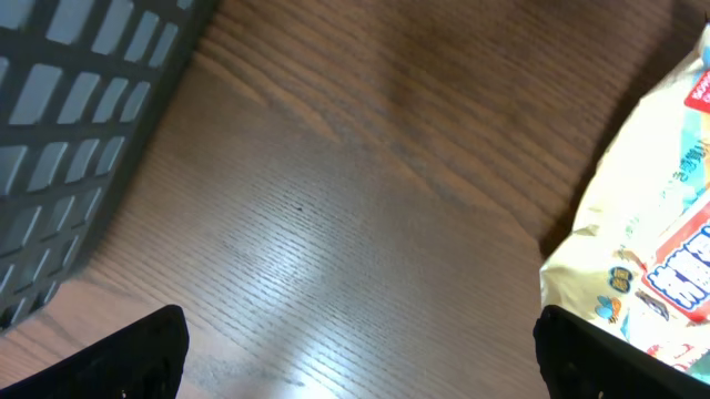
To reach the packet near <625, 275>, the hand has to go right.
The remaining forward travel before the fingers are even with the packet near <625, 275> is 11 centimetres.
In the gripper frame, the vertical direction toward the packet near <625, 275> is down.
